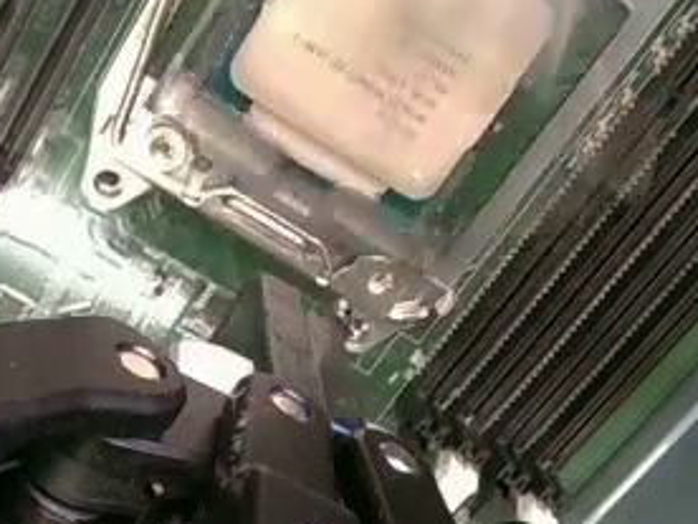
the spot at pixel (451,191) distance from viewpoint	191 millimetres
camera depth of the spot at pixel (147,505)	110 millimetres
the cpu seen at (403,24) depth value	174 millimetres
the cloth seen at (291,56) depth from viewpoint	not in the image
